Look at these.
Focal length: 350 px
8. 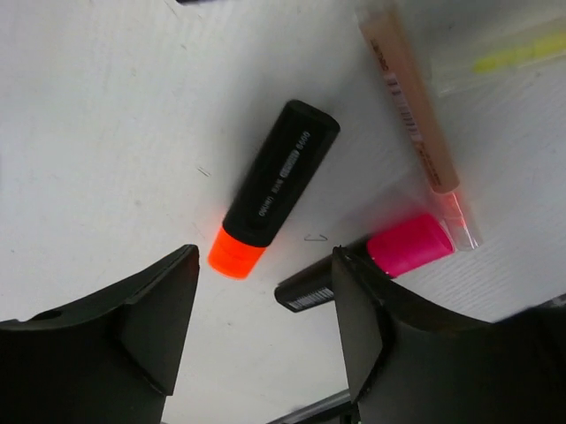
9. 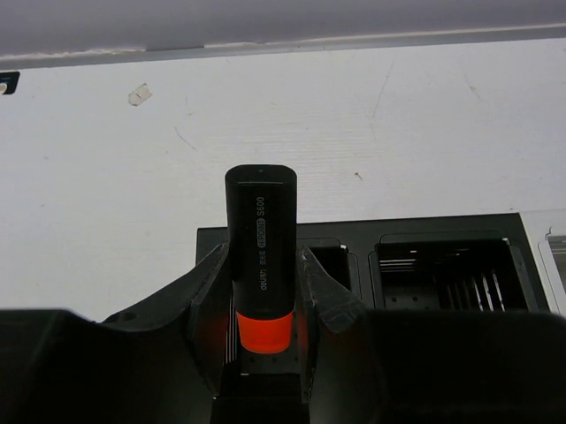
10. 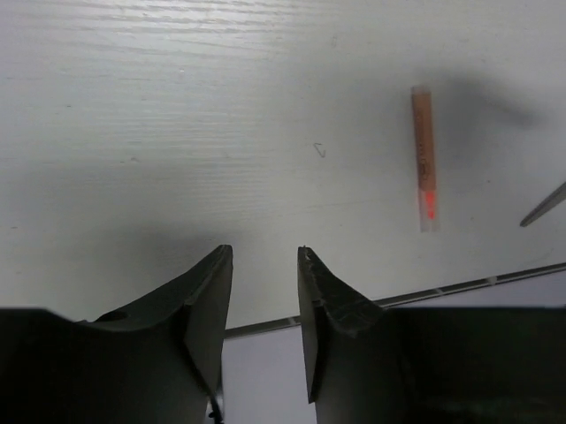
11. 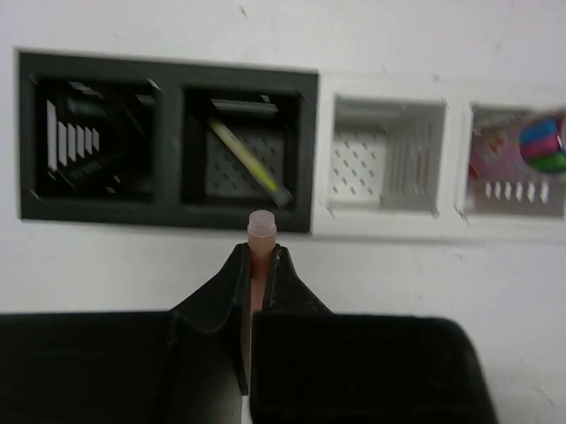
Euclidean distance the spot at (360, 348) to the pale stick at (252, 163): 10.2 inches
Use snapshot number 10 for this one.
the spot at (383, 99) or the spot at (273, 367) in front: the spot at (383, 99)
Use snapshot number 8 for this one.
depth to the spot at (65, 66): 5.5 inches
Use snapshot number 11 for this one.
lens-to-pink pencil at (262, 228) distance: 5.3 inches
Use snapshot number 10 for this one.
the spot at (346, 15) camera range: 8.4 inches
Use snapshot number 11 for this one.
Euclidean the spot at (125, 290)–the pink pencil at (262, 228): 11.0 inches
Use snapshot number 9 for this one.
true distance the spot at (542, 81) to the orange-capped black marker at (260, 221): 16.9 inches
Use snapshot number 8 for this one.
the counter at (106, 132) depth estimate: 6.3 inches
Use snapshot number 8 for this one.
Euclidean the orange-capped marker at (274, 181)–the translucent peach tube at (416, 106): 2.4 inches
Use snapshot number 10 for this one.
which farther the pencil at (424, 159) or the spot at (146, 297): the pencil at (424, 159)
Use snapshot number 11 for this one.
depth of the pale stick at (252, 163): 11.1 inches
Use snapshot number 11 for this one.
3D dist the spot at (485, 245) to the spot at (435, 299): 3.2 inches
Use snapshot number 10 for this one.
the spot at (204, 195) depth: 8.8 inches
